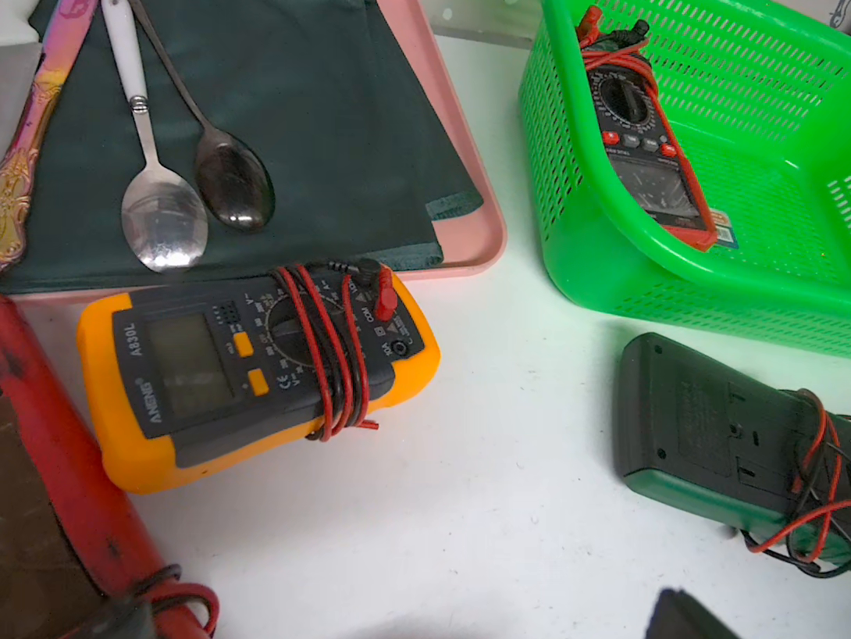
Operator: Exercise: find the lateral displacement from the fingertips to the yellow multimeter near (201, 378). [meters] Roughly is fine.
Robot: Left: 0.07 meters
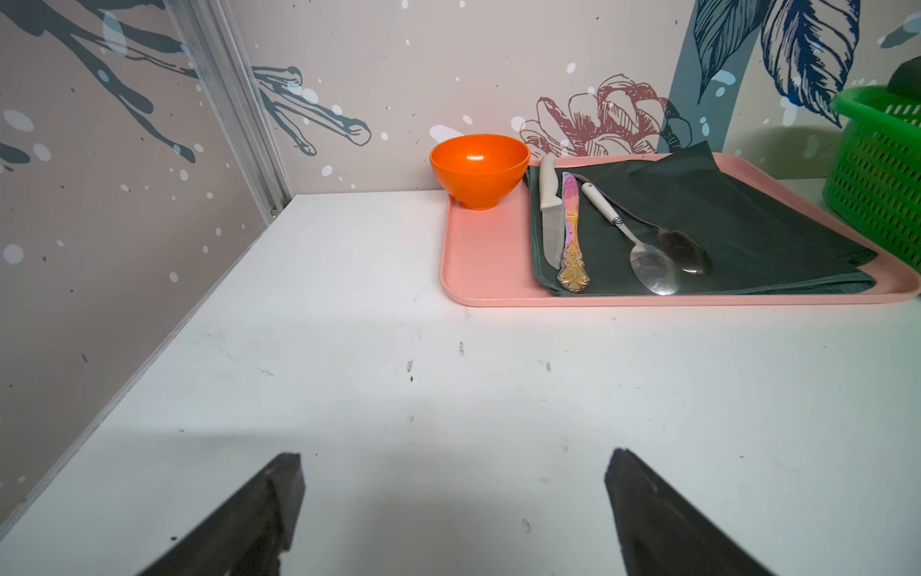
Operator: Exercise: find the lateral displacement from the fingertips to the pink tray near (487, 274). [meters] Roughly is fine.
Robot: Right: 0.03 meters
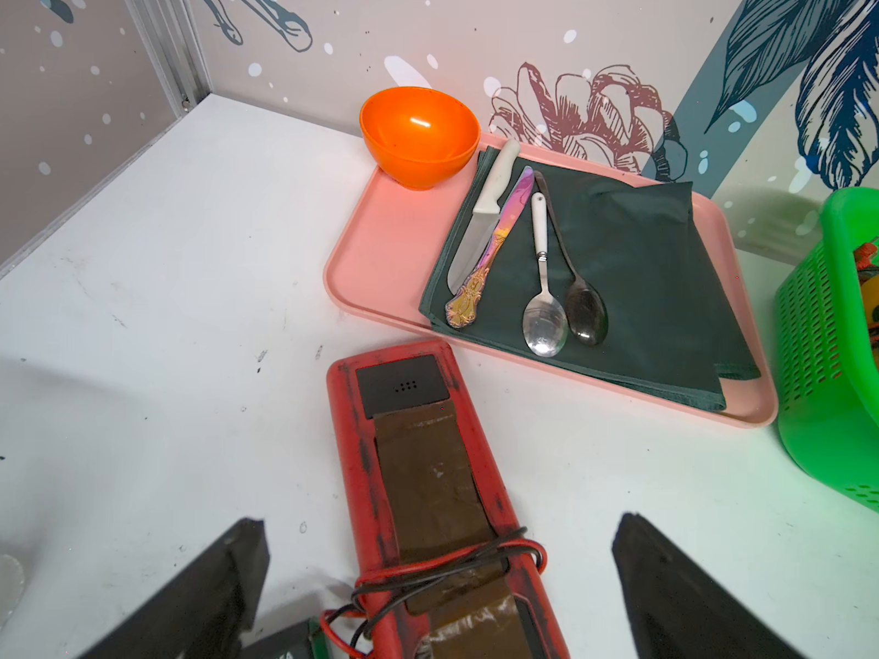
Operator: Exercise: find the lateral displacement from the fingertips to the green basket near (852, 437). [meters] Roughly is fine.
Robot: Right: 0.26 meters
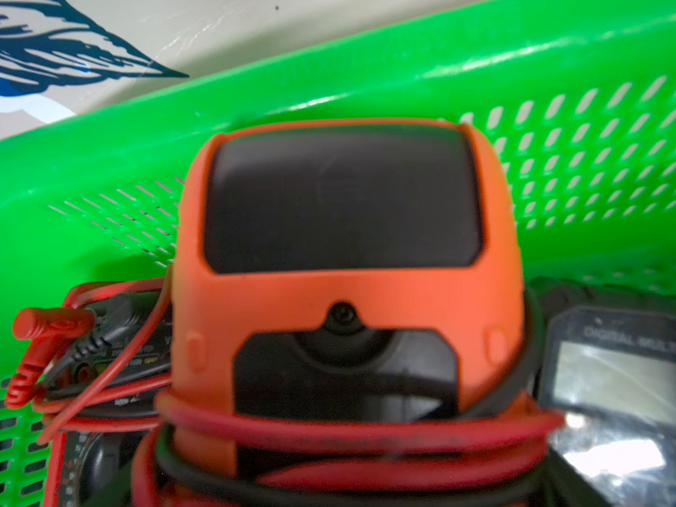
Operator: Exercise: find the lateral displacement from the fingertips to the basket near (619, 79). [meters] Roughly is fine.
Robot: Right: 0.07 meters
